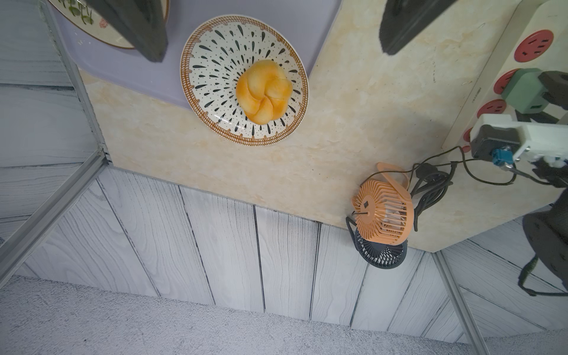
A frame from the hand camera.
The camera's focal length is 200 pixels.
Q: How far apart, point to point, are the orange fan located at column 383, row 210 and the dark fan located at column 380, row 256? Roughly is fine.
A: 191 mm
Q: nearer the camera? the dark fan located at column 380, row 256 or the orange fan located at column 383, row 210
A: the orange fan
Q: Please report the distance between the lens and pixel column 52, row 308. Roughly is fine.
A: 378 mm
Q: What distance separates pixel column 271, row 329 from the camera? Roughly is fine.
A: 477 mm
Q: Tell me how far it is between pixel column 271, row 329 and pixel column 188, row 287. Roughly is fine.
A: 217 mm
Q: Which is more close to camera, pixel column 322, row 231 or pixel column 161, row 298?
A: pixel column 161, row 298
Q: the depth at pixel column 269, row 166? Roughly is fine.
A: 470 mm
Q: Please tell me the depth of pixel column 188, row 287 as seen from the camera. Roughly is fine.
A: 459 mm
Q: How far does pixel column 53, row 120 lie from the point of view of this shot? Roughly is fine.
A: 391 mm
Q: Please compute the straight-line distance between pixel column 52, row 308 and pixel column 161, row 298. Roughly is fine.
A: 179 mm
